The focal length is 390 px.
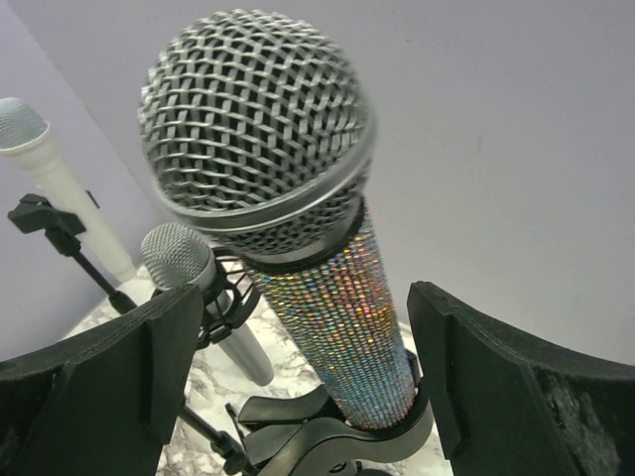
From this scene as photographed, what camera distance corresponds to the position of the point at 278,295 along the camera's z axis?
115 mm

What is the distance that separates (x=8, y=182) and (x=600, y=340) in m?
0.828

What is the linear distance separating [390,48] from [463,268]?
24.7cm

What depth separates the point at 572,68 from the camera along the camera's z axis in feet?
0.794

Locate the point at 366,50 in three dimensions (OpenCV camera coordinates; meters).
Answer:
(0.037, -0.153, 0.312)

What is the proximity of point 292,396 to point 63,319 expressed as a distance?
492 millimetres

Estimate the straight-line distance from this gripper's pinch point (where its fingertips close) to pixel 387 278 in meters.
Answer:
0.395

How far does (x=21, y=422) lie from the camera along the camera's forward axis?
0.199 feet

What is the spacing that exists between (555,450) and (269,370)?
405mm

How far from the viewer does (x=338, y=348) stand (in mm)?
130

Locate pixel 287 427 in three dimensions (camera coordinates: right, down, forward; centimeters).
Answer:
(-1.6, 9.3, 19.2)

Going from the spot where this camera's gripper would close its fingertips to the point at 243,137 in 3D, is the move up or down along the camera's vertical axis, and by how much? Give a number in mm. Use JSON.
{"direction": "up", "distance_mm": 40}

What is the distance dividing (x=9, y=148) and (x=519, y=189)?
44.2 cm

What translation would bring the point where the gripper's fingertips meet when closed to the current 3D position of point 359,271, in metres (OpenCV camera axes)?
(0.017, -0.011, -0.036)

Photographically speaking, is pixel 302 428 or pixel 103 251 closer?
pixel 302 428

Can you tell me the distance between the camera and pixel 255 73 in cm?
7.6

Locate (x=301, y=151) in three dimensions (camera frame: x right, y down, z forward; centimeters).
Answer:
(-0.4, -1.8, 8.1)

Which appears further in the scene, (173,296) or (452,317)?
(173,296)

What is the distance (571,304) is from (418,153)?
214 millimetres

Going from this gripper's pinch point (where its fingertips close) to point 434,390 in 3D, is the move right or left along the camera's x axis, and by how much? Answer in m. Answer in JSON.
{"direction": "right", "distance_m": 0.041}

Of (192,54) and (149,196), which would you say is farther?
(149,196)

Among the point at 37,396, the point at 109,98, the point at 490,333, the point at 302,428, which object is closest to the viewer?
the point at 37,396

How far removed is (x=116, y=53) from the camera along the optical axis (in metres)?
0.512

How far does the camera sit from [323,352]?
5.25 inches

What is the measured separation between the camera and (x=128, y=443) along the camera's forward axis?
93 millimetres

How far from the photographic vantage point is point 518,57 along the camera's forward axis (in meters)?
0.254

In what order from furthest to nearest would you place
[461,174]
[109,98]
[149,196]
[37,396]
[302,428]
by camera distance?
1. [149,196]
2. [109,98]
3. [461,174]
4. [302,428]
5. [37,396]
